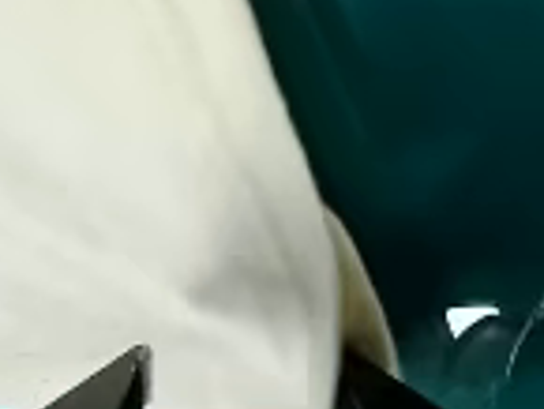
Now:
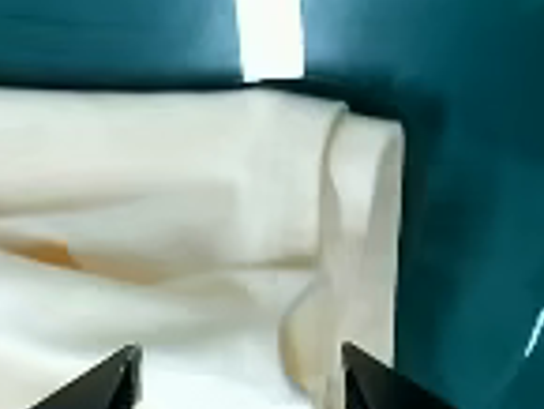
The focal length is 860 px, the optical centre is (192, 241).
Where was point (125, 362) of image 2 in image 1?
on the gripper
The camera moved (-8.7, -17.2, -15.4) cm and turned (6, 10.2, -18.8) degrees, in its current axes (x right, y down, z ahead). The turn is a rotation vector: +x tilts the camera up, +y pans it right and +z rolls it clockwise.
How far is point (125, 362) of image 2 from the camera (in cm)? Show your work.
Match in image 1: it moves with the camera, so can't triangulate
Depth by eye ≈ 15.8 cm
